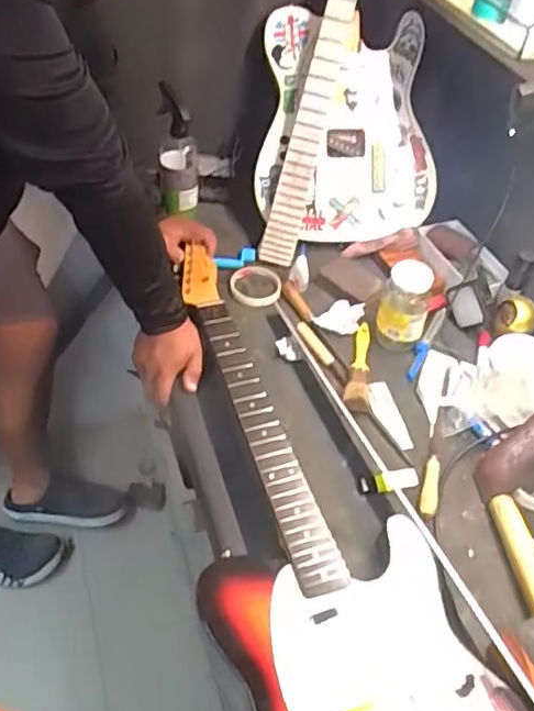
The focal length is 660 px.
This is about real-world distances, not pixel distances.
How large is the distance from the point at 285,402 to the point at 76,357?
715 mm

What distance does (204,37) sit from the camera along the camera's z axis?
42.69 inches

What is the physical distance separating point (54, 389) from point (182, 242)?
63.5 centimetres

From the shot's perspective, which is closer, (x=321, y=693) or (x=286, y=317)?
(x=321, y=693)

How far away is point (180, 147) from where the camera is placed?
1.12 m

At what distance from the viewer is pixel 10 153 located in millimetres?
747

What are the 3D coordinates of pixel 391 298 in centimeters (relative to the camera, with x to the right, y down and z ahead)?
(19.3, -8.8, 103.2)

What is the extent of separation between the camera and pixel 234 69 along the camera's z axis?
3.838 ft

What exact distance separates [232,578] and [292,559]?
0.07 metres

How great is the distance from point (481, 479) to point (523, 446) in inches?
2.91

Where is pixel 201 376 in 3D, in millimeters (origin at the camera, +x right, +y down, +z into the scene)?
(-94, 30, 951)

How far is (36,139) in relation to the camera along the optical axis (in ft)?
2.40

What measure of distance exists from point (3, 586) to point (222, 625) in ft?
3.18

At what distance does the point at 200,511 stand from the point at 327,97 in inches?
38.76

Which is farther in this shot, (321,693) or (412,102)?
(412,102)

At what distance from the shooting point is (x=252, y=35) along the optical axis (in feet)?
3.69

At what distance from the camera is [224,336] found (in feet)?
3.18

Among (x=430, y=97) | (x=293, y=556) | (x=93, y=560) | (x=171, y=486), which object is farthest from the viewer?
(x=171, y=486)

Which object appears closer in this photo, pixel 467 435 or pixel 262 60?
pixel 467 435

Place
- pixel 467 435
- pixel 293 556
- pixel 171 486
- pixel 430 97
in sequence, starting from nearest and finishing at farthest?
1. pixel 293 556
2. pixel 467 435
3. pixel 430 97
4. pixel 171 486

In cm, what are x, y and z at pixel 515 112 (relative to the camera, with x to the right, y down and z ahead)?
(35.2, -34.3, 94.7)

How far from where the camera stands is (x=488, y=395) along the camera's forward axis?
0.95 meters

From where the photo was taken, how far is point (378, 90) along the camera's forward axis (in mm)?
1157
